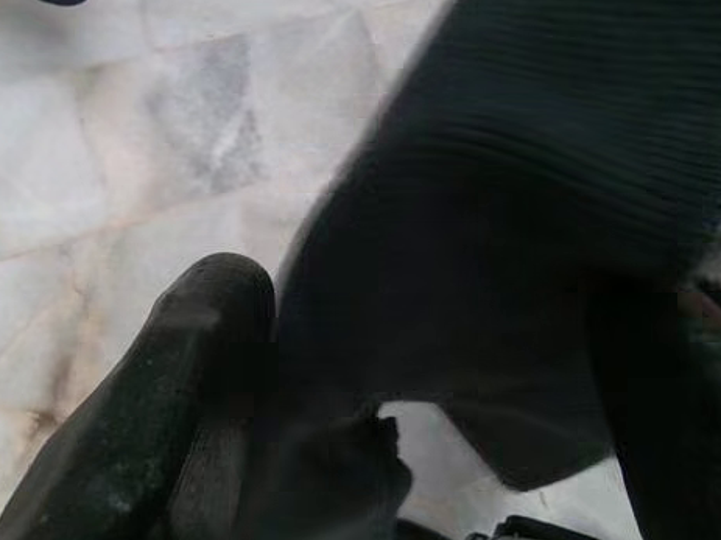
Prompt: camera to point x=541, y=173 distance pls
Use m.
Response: Approximately 0.073 m.

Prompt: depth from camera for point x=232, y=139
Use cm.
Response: Approximately 85.1 cm.

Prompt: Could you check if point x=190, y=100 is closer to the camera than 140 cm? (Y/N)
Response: Y.

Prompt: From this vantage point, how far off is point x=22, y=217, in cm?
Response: Approximately 80.0 cm.

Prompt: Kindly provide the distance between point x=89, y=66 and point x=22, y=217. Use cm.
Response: Approximately 23.4 cm.

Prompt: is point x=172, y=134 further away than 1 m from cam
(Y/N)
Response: N.

